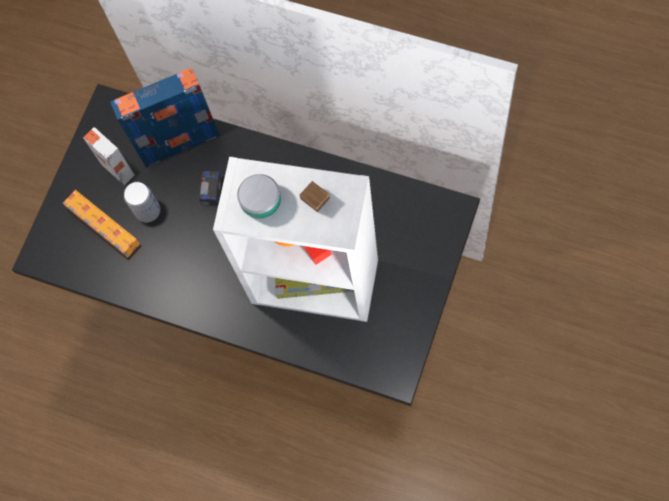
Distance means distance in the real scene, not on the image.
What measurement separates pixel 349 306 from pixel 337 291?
0.047 meters

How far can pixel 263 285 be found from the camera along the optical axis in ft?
8.901

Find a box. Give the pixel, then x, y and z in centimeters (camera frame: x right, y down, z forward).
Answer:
(101, 224), at (-58.3, -6.6, 277.0)

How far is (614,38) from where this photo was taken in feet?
12.870

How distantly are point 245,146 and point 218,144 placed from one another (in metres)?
0.070

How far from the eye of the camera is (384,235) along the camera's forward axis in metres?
2.750

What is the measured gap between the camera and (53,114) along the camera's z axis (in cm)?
398.5

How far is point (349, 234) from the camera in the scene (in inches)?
85.94

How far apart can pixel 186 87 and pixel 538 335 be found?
157.0 cm

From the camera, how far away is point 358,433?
139.35 inches

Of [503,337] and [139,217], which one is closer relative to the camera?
[139,217]

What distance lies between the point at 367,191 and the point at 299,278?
0.303 metres

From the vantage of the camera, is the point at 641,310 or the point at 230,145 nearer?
the point at 230,145

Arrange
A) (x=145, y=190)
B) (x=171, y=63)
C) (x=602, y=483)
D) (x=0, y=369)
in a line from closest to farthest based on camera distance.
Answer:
1. (x=145, y=190)
2. (x=171, y=63)
3. (x=602, y=483)
4. (x=0, y=369)

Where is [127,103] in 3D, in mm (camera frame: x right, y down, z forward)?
(-485, -346, 2595)

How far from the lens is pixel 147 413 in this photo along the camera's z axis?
11.842 ft

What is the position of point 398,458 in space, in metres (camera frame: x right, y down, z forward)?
(0.203, 0.661, 3.505)

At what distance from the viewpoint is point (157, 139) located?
9.007 ft
